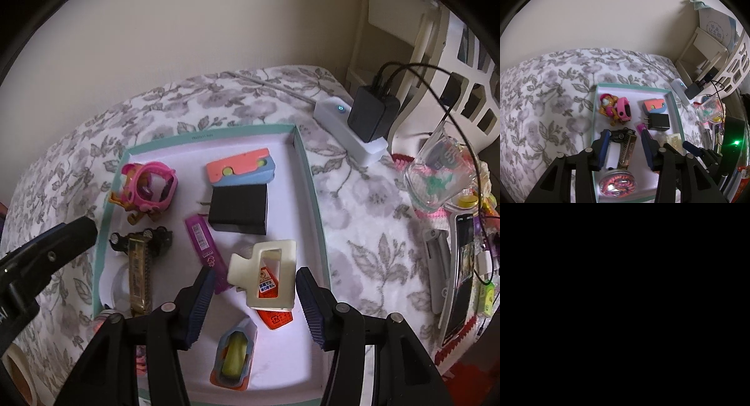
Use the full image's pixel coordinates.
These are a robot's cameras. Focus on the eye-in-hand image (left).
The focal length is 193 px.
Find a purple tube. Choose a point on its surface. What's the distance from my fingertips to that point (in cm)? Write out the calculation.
Where the fingertips would meet: at (255, 273), depth ~ 12.9 cm
Purple tube: at (206, 250), depth ~ 16.9 cm
Forward = object depth - fingertip depth = 16.9 - 12.9 = 4.0 cm
Right of the fingertips ~ -4.3 cm
Down from the fingertips ~ -0.9 cm
Distance = sqrt(forward**2 + right**2 + down**2) = sqrt(4.0**2 + (-4.3)**2 + (-0.9)**2) = 5.9 cm
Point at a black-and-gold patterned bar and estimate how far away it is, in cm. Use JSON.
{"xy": [141, 274], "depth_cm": 13.5}
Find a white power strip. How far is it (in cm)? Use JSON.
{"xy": [350, 134], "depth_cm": 20.4}
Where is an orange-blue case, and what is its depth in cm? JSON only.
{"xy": [240, 170], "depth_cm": 19.1}
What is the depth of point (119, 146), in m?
0.26
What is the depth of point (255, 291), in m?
0.12
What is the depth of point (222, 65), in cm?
32.7
